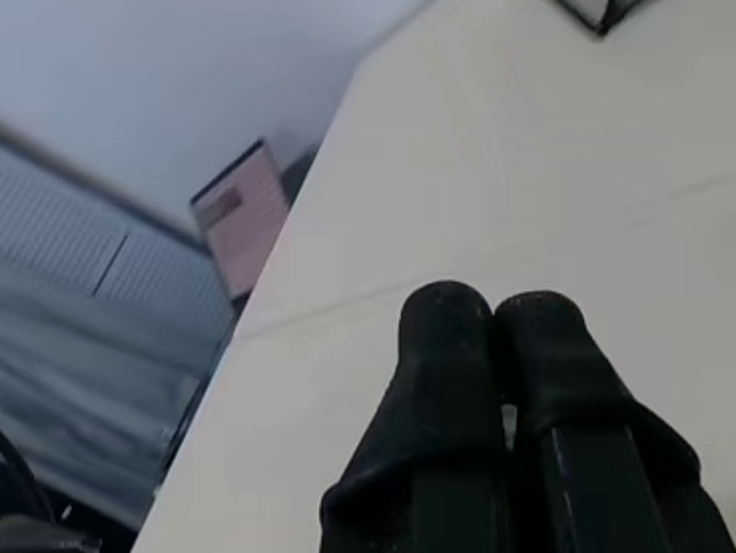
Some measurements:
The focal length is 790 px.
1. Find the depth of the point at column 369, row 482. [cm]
That's 6.4 cm.
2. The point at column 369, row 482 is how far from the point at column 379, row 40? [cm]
It's about 88.3 cm.
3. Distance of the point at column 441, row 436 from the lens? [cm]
6.5 cm or so.
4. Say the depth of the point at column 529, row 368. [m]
Close to 0.077 m.
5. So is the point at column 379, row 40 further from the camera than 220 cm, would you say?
nope
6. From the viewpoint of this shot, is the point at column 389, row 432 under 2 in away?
nope
